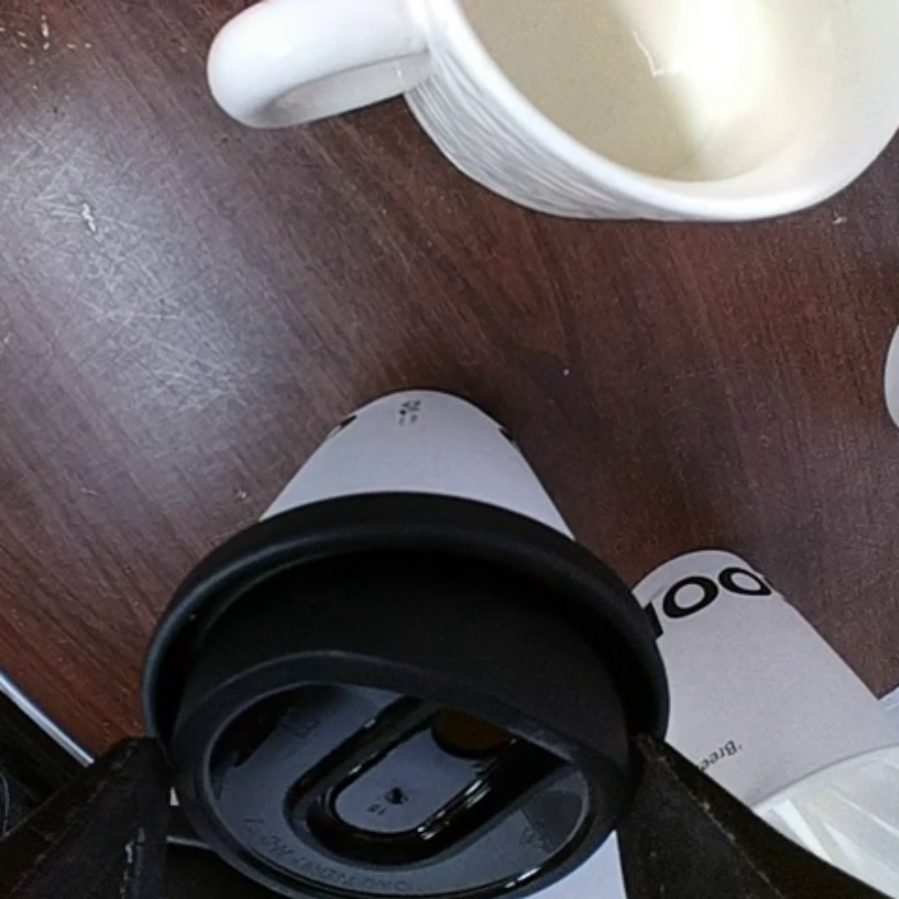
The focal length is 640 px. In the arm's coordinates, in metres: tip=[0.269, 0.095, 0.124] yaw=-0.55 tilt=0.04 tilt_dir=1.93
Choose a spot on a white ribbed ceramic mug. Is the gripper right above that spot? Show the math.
White ribbed ceramic mug: at (293, 60)
Going straight down, the gripper lands at: (390, 785)
Gap right in the image ≈ -0.015 m
Gap up in the image ≈ 0.109 m
Image right, in the arm's axes = (cos(yaw), sin(yaw)) = (cos(-0.55), sin(-0.55)) = (0.853, -0.523)
Image up, in the arm's axes = (-sin(yaw), cos(yaw)) = (0.523, 0.853)
Move = gap right × image right + gap up × image up = -0.015 × (0.853, -0.523) + 0.109 × (0.523, 0.853) = (0.044, 0.101) m
Goal = tip + move = (0.269, 0.095) + (0.044, 0.101) = (0.313, 0.196) m
Length of the move = √(0.044² + 0.101²) = 0.110 m
Lined up (within 0.02 m)? 0.110 ≥ 0.02, so no
